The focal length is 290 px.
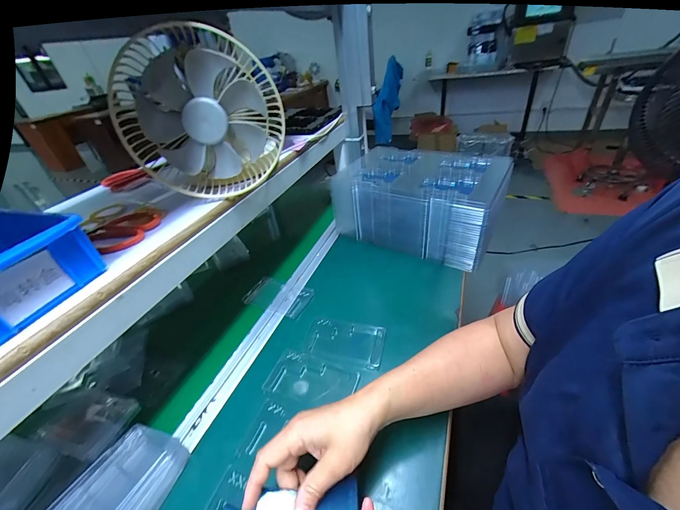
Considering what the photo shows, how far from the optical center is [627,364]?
0.554ft

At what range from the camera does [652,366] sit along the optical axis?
16.3cm

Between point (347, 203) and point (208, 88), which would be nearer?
point (208, 88)

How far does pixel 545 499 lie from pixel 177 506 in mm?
365

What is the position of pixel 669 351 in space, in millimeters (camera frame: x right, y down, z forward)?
(182, 53, 161)

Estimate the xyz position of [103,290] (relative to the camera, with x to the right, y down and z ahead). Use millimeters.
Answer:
(-237, 36, 291)

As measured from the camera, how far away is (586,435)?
0.651 feet

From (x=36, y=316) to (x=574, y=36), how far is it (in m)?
2.870

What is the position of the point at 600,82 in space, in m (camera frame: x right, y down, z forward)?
(1.788, -1.189, 2.000)

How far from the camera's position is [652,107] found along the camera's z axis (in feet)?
2.081

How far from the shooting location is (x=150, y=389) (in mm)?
441

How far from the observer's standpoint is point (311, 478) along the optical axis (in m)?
0.268

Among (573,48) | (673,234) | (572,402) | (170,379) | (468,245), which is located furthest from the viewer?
(573,48)

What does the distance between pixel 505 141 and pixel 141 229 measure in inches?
100.83

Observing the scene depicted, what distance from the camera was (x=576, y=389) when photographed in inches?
8.67

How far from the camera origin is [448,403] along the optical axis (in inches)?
13.48

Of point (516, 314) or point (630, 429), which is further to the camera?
point (516, 314)

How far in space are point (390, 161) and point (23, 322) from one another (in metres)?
0.662

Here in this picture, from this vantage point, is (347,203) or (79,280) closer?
(79,280)

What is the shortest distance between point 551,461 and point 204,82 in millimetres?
509

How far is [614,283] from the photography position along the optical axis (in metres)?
0.228

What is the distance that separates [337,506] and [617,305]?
29.6cm

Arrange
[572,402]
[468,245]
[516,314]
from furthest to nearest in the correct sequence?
[468,245]
[516,314]
[572,402]
